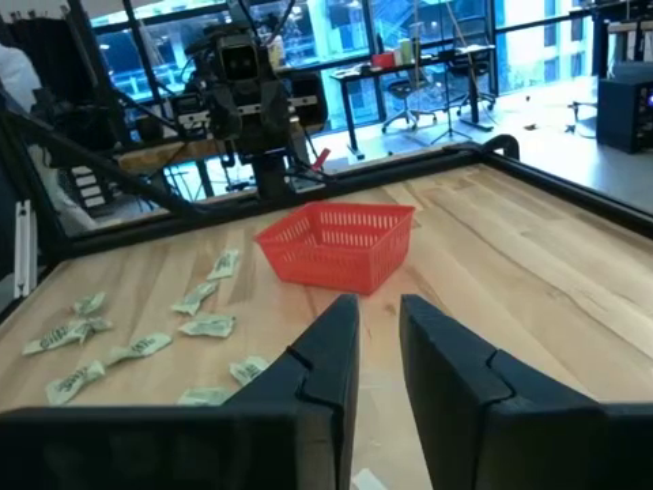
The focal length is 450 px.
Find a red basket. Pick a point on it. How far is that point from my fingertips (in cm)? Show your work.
Where the fingertips would meet: at (388, 318), depth ≈ 10.9 cm
Red basket: at (331, 251), depth ≈ 43.3 cm
Forward = object depth - fingertip depth = 43.3 - 10.9 = 32.4 cm
Right of the fingertips ≈ -2.4 cm
Down from the fingertips ≈ -1.0 cm
Total distance = √(forward² + right² + down²) = √(32.4² + (-2.4)² + (-1.0)²) = 32.5 cm
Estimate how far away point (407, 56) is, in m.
4.33
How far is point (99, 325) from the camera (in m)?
0.48
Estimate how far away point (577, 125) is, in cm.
384.2
